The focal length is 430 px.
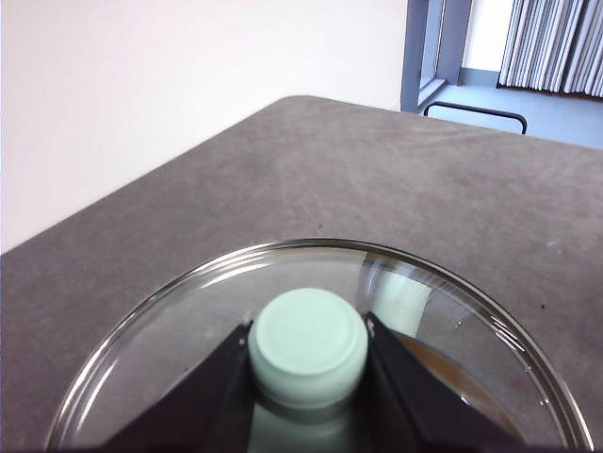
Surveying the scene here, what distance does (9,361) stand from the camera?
36.8 cm

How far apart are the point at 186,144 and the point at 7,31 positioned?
28.2 centimetres

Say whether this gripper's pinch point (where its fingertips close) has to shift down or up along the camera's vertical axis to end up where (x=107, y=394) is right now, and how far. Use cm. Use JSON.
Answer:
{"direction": "down", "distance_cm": 3.1}

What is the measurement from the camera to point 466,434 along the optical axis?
68mm

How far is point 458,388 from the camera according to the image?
15.3cm

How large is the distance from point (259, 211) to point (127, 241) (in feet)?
0.514

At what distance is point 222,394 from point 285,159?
0.580m

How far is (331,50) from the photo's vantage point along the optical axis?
3.178ft

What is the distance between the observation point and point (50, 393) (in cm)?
34.2

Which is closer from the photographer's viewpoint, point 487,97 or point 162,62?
point 162,62

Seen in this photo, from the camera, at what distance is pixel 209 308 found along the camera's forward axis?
0.180 m

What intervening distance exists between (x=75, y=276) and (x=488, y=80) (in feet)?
10.077

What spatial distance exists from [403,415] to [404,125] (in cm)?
69.8

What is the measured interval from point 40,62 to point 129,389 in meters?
0.452

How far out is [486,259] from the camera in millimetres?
452

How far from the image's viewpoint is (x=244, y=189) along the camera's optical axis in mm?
580

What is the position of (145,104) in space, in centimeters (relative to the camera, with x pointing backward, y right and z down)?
(-59.7, -22.6, -17.0)

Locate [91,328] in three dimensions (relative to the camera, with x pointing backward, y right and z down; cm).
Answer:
(-39.3, -19.8, 9.3)

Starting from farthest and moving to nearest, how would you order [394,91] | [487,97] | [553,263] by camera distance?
1. [487,97]
2. [394,91]
3. [553,263]

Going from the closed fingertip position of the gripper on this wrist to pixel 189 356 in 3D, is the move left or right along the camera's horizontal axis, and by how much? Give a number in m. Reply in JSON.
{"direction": "left", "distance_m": 0.047}

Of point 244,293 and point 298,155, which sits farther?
point 298,155

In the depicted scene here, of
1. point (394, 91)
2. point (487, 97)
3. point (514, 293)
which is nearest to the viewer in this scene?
point (514, 293)

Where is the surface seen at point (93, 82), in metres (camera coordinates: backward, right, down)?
(-0.525, -0.262, -0.176)

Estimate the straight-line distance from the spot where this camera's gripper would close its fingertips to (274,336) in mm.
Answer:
29

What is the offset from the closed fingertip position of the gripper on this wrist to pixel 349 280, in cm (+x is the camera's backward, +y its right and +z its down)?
(-5.5, 1.8, -0.3)

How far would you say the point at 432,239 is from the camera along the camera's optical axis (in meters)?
0.481

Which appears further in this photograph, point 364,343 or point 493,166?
point 493,166
